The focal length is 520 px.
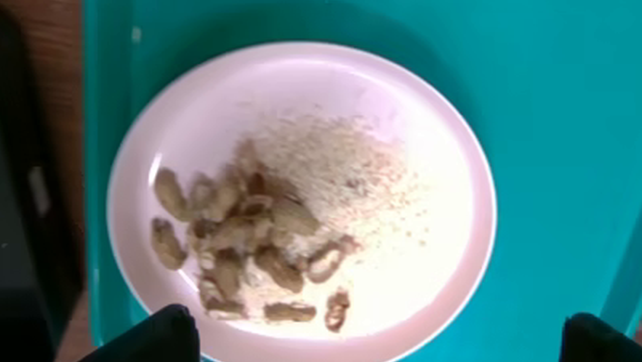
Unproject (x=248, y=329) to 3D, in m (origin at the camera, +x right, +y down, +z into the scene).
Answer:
(-0.039, 0.082, 0.300)

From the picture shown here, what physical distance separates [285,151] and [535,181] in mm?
131

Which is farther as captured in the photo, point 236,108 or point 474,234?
point 474,234

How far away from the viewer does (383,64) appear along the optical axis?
8.96 inches

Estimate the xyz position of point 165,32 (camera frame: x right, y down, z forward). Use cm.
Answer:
(-6.9, -6.7, 24.0)

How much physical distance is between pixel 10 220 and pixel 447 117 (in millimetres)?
225

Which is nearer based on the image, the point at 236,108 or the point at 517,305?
the point at 236,108

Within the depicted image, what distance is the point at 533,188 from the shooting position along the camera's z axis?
266 mm

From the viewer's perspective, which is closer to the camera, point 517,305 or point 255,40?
point 255,40

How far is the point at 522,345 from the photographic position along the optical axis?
0.310m

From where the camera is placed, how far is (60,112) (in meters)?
0.259

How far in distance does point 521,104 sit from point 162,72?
0.566 feet

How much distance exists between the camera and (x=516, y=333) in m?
0.307

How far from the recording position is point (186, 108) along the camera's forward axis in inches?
9.37

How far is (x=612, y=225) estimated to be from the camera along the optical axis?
0.275 meters

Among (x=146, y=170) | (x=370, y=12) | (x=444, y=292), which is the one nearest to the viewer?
(x=370, y=12)

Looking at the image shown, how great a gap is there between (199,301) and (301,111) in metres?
0.122

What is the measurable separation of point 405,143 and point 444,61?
43 mm

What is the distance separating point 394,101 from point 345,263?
8.8 centimetres

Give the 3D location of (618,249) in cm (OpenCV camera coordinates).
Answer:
(17.0, 3.9, 28.1)

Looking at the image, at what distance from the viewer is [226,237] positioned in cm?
26.9

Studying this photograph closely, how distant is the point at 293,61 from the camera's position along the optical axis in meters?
0.229

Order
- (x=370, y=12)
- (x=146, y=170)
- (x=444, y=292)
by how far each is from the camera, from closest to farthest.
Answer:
(x=370, y=12) → (x=146, y=170) → (x=444, y=292)
